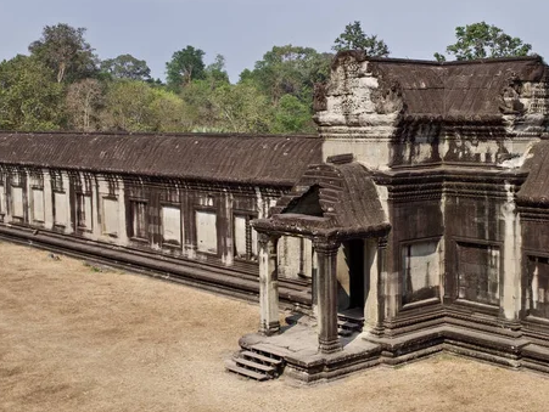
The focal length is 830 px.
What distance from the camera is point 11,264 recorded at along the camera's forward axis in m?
26.9

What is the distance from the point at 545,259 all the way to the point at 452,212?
7.10ft

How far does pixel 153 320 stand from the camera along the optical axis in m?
19.6

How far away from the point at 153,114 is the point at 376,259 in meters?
47.2

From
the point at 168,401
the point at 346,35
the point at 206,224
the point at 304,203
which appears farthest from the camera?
the point at 346,35

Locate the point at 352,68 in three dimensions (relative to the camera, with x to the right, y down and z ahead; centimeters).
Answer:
(156, -276, 1667)

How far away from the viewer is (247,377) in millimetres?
15312

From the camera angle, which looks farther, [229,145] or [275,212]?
[229,145]

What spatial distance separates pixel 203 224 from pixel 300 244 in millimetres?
3961

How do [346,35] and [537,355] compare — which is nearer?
[537,355]

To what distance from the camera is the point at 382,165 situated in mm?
16448

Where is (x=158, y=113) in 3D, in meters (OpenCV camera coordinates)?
(-8.68, -6.94, 61.83)

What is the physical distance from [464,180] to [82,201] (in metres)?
14.8

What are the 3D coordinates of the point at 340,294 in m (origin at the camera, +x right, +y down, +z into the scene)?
(1.42, 1.92, 18.04)

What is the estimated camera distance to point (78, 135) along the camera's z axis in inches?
1142

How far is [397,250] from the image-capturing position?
16.4m

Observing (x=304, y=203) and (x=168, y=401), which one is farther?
(x=304, y=203)

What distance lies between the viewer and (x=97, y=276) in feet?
81.4

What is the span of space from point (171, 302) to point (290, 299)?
11.7 feet

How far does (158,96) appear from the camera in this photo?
73377mm

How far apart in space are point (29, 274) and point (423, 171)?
45.4ft

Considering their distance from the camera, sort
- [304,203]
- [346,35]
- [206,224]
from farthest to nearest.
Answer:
[346,35]
[206,224]
[304,203]

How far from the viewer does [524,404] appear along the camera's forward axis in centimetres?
1387
